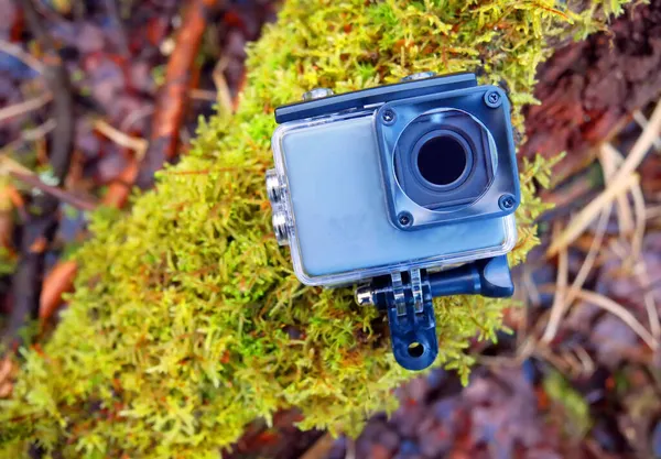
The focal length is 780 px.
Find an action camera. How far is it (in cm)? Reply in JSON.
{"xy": [399, 196], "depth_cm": 21.9}
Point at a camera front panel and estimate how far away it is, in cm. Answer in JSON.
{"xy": [360, 207], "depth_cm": 23.0}
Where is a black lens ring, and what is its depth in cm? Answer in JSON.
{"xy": [437, 135], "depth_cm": 21.7}
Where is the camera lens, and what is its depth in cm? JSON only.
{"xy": [442, 160], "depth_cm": 22.0}
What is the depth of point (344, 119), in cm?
22.9
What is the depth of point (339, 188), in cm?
23.0
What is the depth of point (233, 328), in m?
0.273
